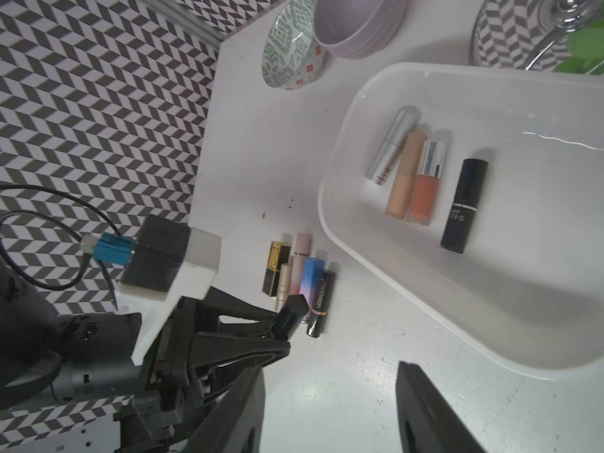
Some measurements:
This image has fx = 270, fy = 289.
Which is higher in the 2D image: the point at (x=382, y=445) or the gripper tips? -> the gripper tips
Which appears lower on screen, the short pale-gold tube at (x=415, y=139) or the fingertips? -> the fingertips
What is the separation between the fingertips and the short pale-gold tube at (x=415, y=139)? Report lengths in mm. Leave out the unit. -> 239
